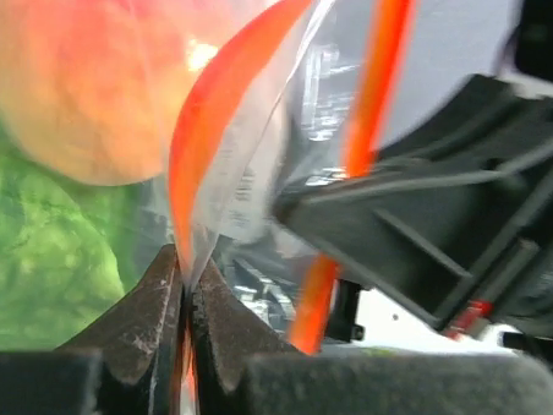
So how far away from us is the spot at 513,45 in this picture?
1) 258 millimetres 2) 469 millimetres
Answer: 1)
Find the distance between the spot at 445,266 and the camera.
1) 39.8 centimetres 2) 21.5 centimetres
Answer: 2)
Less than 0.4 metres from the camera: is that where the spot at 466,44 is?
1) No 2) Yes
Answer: 1)
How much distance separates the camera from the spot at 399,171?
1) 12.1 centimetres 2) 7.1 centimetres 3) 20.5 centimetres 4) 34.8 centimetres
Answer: 3)
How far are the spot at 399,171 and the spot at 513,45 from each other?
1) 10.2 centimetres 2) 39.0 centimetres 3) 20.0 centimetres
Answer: 1)
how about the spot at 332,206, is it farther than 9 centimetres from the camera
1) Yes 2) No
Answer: 1)
